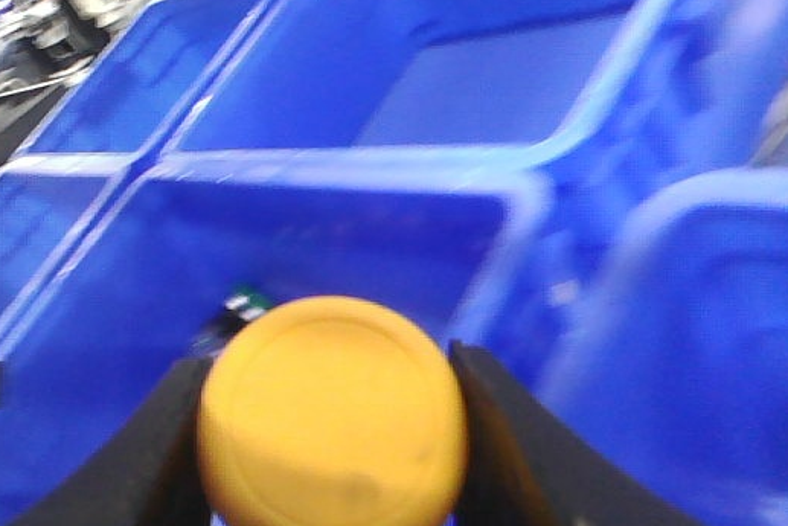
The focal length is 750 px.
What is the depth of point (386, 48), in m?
0.803
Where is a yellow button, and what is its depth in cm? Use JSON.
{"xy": [333, 441], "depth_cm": 10.1}
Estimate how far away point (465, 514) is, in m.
0.107
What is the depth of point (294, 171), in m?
0.490
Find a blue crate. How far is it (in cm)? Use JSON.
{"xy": [679, 372], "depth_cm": 29.1}
